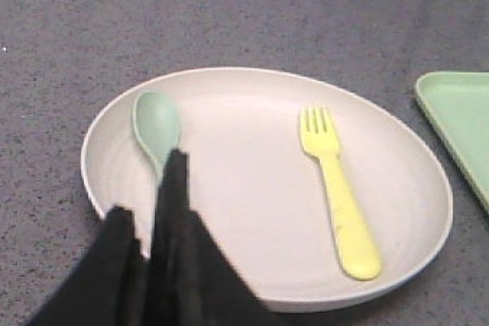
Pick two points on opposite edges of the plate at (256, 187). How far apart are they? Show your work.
Actual size: about 22.0 cm
Edges: (105, 108), (434, 255)
Size in pixels = sqrt((434 - 105)^2 + (255 - 108)^2) = 360 px
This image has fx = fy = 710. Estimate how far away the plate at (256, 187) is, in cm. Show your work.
Depth = focal length * actual size / size in pixels = 710 * 22.0 / 360 = 43.4 cm
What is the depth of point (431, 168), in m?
0.448
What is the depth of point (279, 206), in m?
0.448
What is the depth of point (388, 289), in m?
0.366
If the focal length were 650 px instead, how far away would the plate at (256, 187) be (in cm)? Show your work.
Depth = focal length * actual size / size in pixels = 650 * 22.0 / 360 = 39.7 cm
